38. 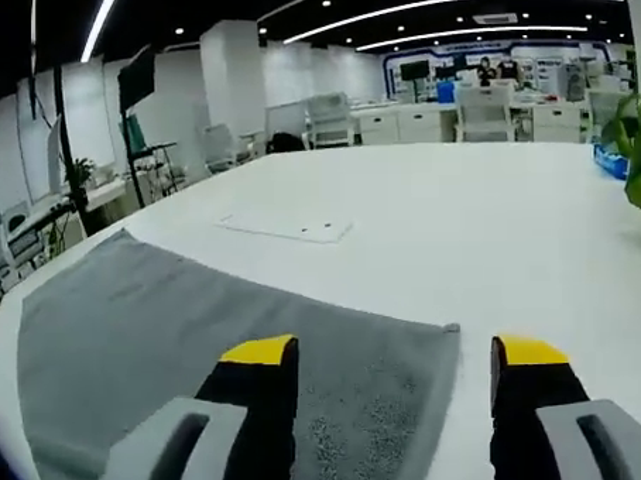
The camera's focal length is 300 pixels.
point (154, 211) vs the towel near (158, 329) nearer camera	the towel near (158, 329)
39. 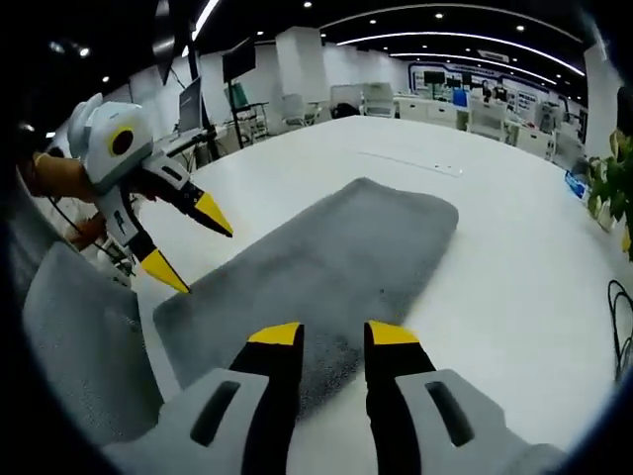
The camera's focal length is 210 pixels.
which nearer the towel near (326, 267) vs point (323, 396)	point (323, 396)
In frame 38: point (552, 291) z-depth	18.8 centimetres
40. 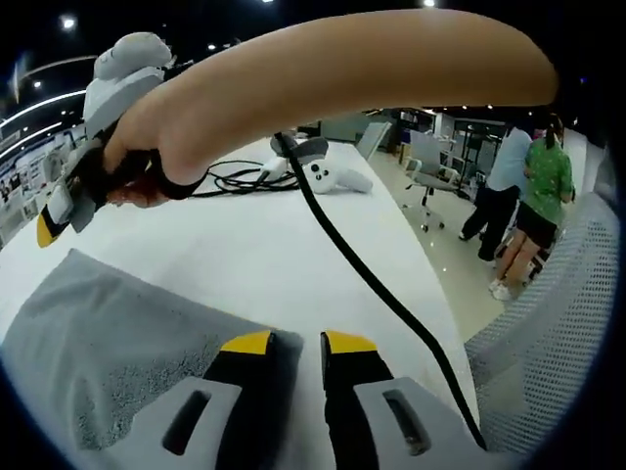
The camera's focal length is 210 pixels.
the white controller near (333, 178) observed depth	35.9 centimetres
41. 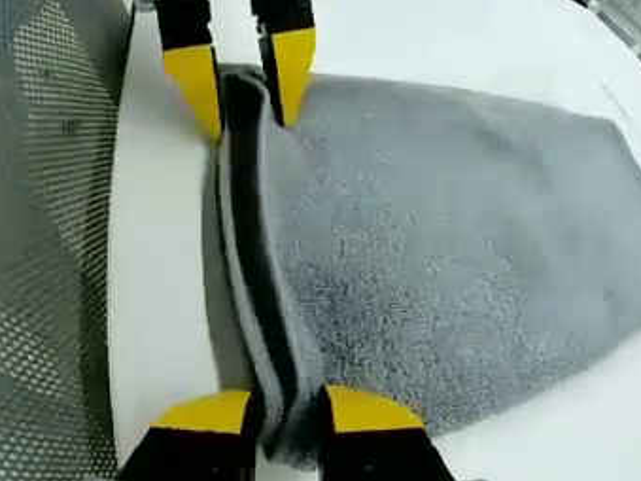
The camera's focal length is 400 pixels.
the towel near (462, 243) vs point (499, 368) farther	the towel near (462, 243)
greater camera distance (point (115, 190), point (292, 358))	point (115, 190)
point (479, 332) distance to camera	14.9 centimetres
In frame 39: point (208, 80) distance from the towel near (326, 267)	523.4 centimetres
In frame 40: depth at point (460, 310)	117.9 centimetres
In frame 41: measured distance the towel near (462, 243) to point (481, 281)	1.9 centimetres
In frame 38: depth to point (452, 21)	416.5 centimetres
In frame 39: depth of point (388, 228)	26.1 centimetres
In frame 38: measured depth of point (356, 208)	45.3 centimetres
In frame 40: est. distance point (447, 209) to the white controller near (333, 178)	349.0 centimetres
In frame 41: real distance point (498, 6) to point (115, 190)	54.3 centimetres
